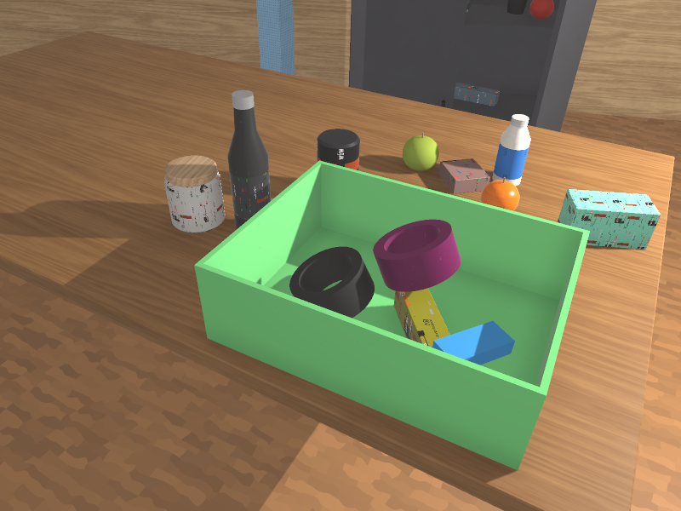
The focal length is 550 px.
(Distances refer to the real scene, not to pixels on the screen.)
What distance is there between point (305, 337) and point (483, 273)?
0.328 m

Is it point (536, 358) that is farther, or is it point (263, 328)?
point (536, 358)

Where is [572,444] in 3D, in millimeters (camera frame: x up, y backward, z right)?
(-205, -595, 251)

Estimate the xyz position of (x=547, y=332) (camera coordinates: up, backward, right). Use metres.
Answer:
(-0.102, -0.728, 0.274)

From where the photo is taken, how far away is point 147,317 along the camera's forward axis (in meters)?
0.740

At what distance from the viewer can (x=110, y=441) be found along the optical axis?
4.578 feet

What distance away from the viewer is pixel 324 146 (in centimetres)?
92.6

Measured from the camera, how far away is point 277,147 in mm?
1154

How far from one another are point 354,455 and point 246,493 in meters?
0.277

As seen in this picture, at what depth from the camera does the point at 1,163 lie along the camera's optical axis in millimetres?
1076

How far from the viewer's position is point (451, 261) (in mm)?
697

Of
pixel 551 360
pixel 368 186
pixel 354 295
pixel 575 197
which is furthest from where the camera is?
pixel 575 197

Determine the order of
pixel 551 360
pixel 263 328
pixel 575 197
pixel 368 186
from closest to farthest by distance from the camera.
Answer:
pixel 551 360, pixel 263 328, pixel 368 186, pixel 575 197

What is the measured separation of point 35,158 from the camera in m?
1.093

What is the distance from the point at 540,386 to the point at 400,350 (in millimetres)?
135

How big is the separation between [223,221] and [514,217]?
1.542ft

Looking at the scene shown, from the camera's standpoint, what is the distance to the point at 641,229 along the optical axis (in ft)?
2.842

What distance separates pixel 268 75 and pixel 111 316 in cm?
94.9

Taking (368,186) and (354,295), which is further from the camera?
(368,186)

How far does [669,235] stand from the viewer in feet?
7.191

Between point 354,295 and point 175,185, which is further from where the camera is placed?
point 175,185

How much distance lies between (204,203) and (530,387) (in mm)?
567

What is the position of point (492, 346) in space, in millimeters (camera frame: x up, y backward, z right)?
(-102, -621, 171)
